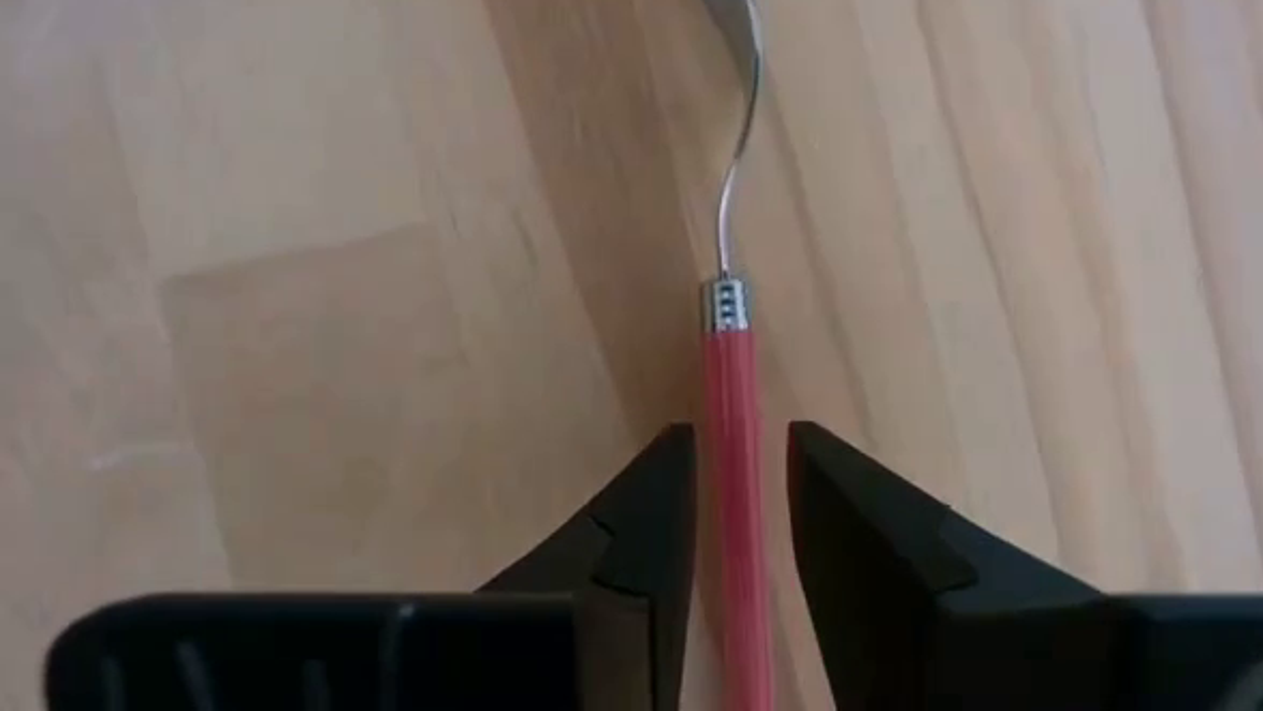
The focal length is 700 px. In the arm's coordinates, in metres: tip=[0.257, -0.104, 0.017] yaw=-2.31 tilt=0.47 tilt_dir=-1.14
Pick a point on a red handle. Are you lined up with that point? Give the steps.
Red handle: at (733, 400)
Spot straight below the gripper: (722, 436)
Gap right in the picture ~ 0.002 m
Gap up in the picture ~ 0.006 m
Picture right, in the arm's axes = (cos(yaw), sin(yaw)) = (cos(-2.31), sin(-2.31)) = (-0.674, -0.739)
Picture up, in the arm's axes = (-sin(yaw), cos(yaw)) = (0.739, -0.674)
Move = gap right * picture right + gap up * picture up = 0.002 * (-0.674, -0.739) + 0.006 * (0.739, -0.674) = (0.003, -0.006) m
Goal = tip + move = (0.257, -0.104) + (0.003, -0.006) = (0.260, -0.110) m
Length of the move = sqrt(0.003**2 + (-0.006)**2) = 0.007 m
Lined up (within 0.02 m)? 0.007 < 0.02, so yes
